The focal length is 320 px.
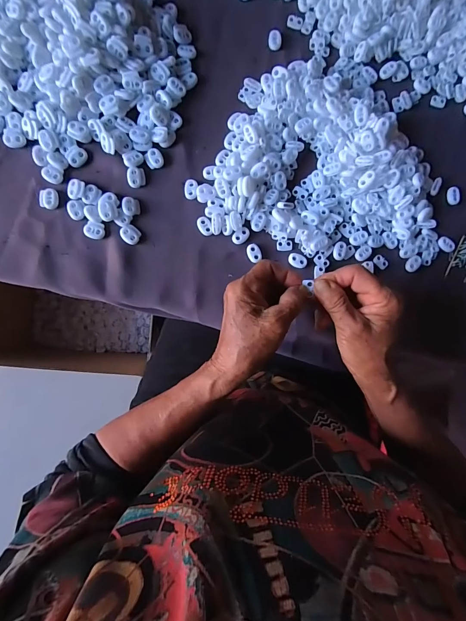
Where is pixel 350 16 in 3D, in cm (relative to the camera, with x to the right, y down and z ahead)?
(14.0, -35.1, 38.5)

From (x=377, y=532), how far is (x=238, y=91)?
44.4cm

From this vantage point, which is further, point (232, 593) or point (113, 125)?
point (113, 125)

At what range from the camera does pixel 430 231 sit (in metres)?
0.396

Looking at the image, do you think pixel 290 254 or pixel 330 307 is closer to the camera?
pixel 330 307

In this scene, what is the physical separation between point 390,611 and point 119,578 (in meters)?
0.139

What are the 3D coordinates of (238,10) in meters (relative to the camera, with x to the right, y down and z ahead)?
(0.007, -0.360, 0.387)

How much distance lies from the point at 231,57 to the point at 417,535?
0.486 meters

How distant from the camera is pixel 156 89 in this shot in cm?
36.2

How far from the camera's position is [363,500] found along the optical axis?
8.70 inches

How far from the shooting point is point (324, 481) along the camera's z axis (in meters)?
0.231

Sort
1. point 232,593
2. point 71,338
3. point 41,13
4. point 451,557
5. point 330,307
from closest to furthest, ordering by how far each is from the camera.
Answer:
point 232,593, point 451,557, point 330,307, point 41,13, point 71,338

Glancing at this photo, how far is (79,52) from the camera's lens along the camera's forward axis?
0.330 meters

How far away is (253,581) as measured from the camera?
162 mm

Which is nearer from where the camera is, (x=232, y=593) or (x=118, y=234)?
(x=232, y=593)

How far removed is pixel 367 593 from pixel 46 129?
1.535ft

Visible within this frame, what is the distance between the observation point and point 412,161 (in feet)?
1.265

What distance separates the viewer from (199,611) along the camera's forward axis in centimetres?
14.7

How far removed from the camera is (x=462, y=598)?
0.171 metres

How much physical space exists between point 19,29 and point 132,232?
23.3 centimetres

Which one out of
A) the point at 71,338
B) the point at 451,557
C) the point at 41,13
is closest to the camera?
the point at 451,557

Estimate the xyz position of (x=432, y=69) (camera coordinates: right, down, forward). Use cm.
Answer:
(25.5, -30.8, 41.2)

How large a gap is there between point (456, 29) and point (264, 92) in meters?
0.255
